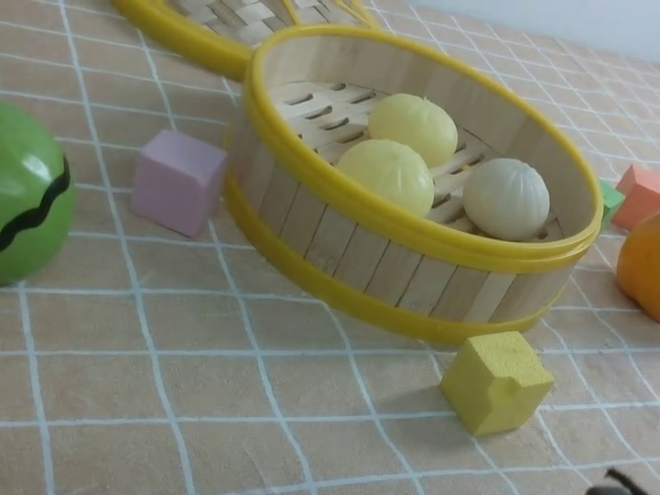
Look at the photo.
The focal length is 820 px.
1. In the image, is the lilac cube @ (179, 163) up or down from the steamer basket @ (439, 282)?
up
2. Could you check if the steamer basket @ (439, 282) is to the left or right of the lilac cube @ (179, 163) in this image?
right
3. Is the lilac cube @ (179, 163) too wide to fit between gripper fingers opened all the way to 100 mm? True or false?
false
